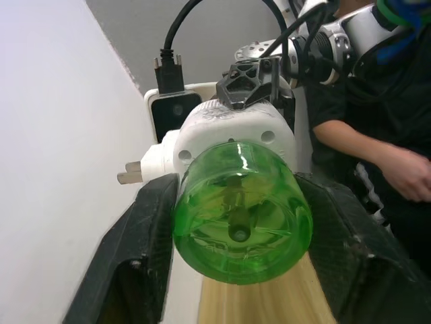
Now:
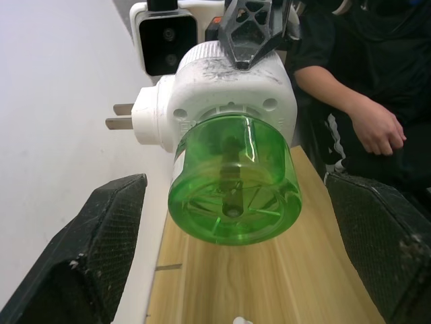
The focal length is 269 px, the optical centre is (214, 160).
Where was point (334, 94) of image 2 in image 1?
[357, 145]
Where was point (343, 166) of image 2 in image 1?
[383, 216]
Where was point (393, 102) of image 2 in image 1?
[422, 144]
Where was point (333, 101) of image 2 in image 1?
[357, 152]
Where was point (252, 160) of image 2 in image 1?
moved
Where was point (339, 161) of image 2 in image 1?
[378, 211]
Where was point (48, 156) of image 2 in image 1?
[88, 242]
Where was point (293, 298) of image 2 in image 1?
out of view
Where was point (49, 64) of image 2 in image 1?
[89, 158]
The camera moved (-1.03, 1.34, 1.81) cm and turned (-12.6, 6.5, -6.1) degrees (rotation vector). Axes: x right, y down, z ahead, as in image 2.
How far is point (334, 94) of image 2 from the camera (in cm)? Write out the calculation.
Match in image 1: (357, 145)
Lens distortion: small
Without the rotation = (357, 145) rotated by (12.6, -6.5, 6.1) degrees = (327, 100)
Disparity in x = 327 - 334 = -7 px, too small to triangulate
Estimated depth ≈ 69.6 cm
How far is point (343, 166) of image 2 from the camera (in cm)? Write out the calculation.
Match in image 1: (383, 216)
Lens distortion: small
Without the rotation = (383, 216) rotated by (12.6, -6.5, 6.1) degrees = (336, 169)
Disparity in x = 336 - 343 = -7 px, too small to triangulate
Estimated depth ≈ 81.0 cm
